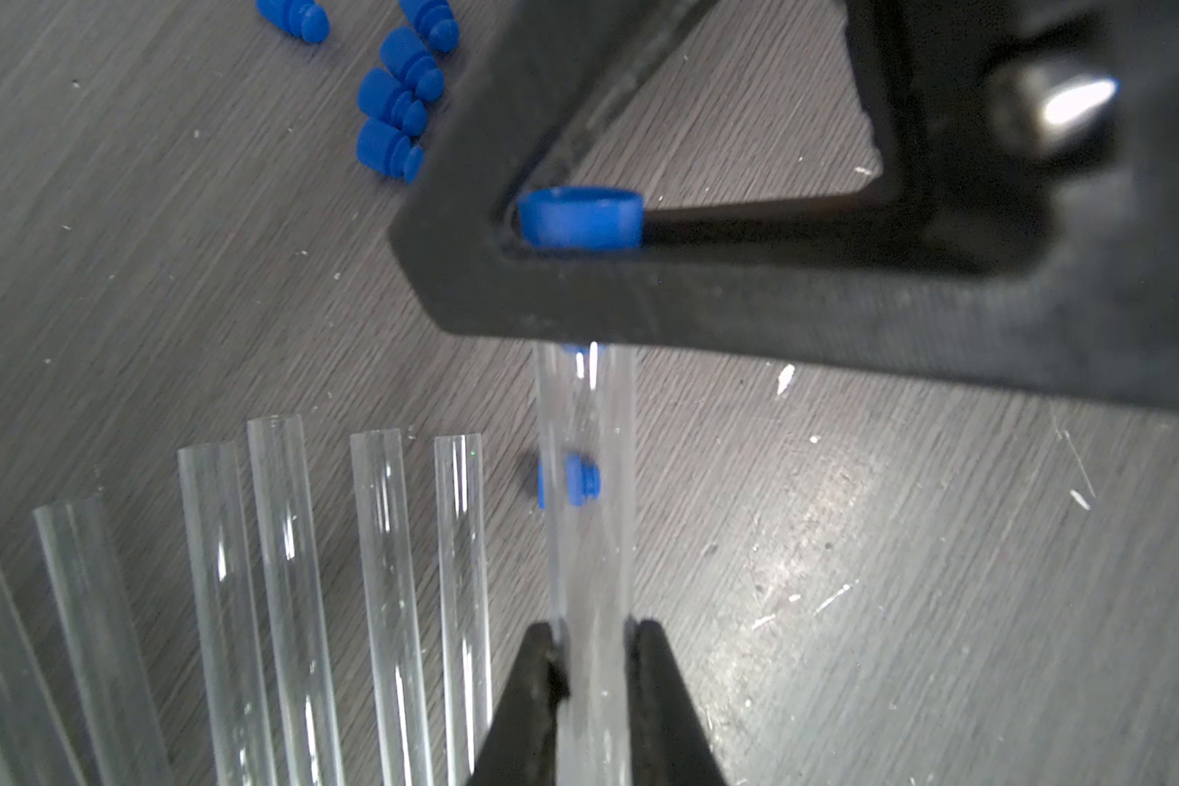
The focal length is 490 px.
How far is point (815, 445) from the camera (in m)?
0.18
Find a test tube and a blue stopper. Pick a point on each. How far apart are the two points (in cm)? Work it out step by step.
Test tube: at (103, 648), depth ≈ 16.0 cm
Blue stopper: at (289, 7), depth ≈ 17.4 cm
Gap across the image ≈ 21.2 cm
Depth gap = 17.4 - 16.0 = 1.4 cm
Straight-line distance = sqrt(gap across the image^2 + depth gap^2) = sqrt(21.2^2 + 1.4^2) = 21.2 cm
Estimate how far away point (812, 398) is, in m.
0.18
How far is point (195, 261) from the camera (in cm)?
17.2
